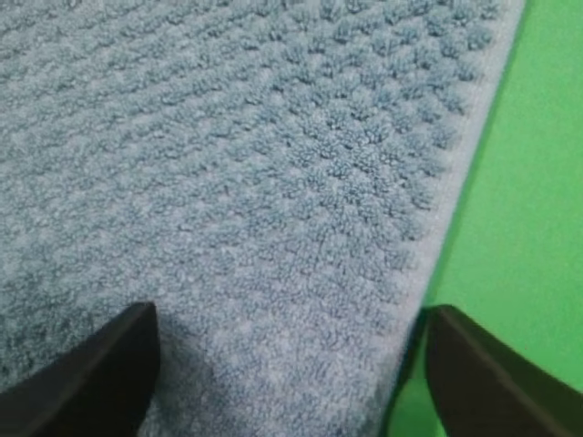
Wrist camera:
The spot at column 452, row 373 sits 99 mm from the camera.
Along the camera's viewing axis, the spot at column 372, row 387 is 126 mm out.
The spot at column 578, row 49 lies at a distance from the towel at column 255, row 165 of about 94 mm.
From the lens, the towel at column 255, row 165 is about 128 mm away.
From the table at column 538, row 182 to the spot at column 452, row 373 it is 60 mm.
From the look of it, the table at column 538, row 182 is 125 mm from the camera.
Seen from the camera, the spot at column 458, row 78 lies at a depth of 125 mm.
The spot at column 146, row 322 is at a depth of 106 mm.
